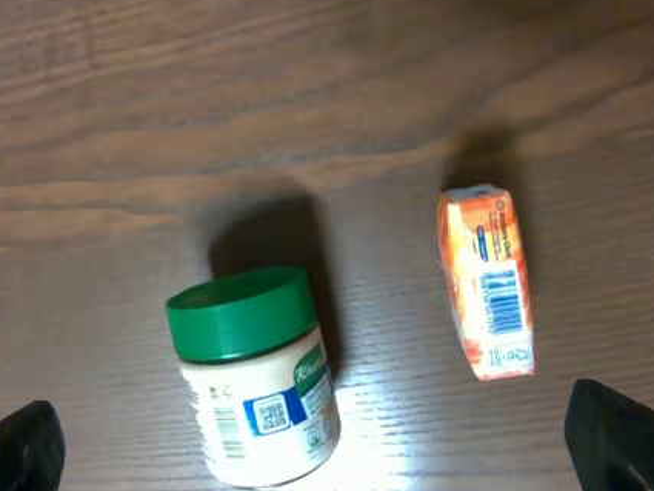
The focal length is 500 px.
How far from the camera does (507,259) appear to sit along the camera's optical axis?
19.4 cm

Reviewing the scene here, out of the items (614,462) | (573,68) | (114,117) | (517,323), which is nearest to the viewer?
(614,462)

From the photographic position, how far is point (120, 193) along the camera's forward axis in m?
0.259

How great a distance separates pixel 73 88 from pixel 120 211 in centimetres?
6.8

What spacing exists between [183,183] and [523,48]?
0.174m

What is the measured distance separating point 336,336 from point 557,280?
0.112m

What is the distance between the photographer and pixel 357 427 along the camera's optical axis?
0.884 ft

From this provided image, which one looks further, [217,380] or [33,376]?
[33,376]

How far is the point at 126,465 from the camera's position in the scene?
0.288 metres

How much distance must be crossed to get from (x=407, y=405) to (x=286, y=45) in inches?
7.56

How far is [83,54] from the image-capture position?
24.9 centimetres

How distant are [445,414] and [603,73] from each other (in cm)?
18.0

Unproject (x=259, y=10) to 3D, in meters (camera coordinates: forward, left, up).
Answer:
(0.237, 0.033, 0.112)

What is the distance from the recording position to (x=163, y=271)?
0.265 meters

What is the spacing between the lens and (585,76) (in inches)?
9.01

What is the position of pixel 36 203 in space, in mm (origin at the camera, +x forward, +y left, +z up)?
(265, 160, 23)

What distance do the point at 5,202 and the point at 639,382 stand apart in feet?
1.130

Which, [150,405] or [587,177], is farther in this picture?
[150,405]

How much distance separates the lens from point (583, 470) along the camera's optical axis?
3.61 inches

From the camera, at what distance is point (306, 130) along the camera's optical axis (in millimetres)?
245

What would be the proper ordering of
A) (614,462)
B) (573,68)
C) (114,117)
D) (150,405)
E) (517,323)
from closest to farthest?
(614,462) → (517,323) → (573,68) → (114,117) → (150,405)

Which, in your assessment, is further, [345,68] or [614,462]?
[345,68]

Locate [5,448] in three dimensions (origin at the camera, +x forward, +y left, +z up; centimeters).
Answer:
(7.6, 5.1, -3.2)
